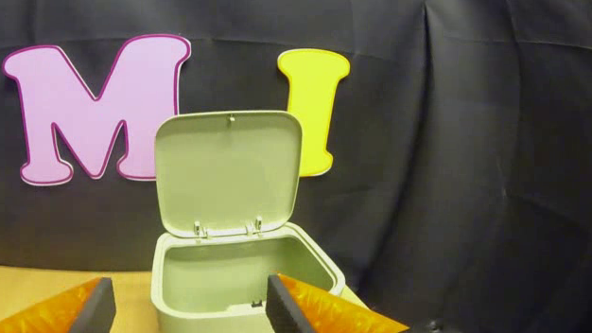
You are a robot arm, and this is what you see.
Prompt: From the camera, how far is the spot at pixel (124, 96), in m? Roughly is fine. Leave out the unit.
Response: 0.44

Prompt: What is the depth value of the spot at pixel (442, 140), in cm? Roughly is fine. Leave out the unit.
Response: 73

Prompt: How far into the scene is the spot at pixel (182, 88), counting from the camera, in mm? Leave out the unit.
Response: 487

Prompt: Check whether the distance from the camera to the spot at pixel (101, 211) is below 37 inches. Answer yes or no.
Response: Yes

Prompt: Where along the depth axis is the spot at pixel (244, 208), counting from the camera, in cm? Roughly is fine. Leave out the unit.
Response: 41

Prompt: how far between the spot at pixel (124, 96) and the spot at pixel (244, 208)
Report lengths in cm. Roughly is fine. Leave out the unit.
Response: 30

